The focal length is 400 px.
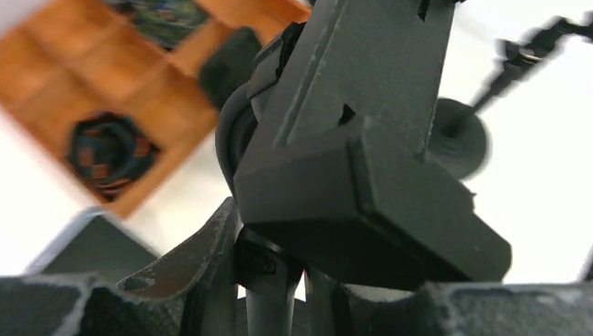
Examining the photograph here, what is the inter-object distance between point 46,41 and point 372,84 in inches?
20.07

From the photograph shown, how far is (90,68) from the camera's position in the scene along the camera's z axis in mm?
477

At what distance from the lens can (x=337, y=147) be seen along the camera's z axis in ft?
0.238

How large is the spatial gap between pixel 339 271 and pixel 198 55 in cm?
47.0

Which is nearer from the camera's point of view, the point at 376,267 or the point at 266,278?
the point at 376,267

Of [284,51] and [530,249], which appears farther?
[530,249]

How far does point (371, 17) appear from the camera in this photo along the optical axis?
12.8 centimetres

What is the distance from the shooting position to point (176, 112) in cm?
48.5

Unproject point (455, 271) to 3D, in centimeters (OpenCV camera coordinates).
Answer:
(3.1, 2.0, 7.9)

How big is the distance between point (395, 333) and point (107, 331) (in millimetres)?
30

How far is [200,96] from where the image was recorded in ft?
1.599

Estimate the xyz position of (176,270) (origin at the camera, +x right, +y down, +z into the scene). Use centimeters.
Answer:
(-2.5, 2.1, 8.1)

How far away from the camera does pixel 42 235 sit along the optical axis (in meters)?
0.426

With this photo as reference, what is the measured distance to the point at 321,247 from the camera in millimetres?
83

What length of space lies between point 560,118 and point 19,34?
0.703 metres

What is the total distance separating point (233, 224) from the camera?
0.114 metres

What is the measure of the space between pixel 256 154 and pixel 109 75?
1.546ft

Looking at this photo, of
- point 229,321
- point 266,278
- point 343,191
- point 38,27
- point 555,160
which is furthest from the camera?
point 555,160

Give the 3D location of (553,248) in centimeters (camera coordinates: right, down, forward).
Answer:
(30.1, 9.3, 48.1)

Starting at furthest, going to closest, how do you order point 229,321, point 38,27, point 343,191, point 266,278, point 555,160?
point 555,160 > point 38,27 > point 266,278 > point 229,321 > point 343,191

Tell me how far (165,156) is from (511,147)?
0.428m

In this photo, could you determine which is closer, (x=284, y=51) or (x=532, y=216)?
(x=284, y=51)

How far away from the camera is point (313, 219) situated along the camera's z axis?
0.077 m
